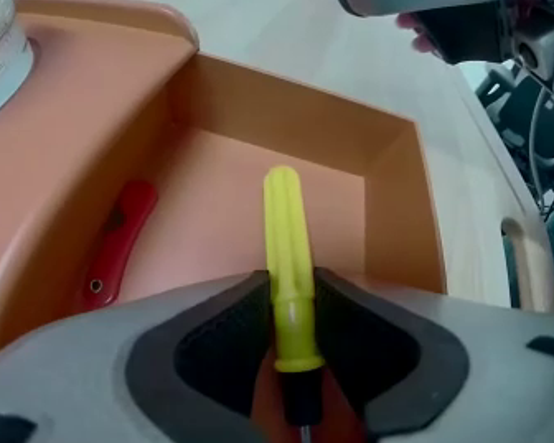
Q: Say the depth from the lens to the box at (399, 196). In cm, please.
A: 11.6 cm, roughly.
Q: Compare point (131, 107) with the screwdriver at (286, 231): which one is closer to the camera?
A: It looks like point (131, 107) is nearer.
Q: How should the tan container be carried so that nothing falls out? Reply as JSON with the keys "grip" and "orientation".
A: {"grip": "support it by opposite sides", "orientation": "keep it level"}
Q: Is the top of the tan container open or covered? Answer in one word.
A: Open
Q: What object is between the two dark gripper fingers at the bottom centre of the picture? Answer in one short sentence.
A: It is a screwdriver with a yellow handle.
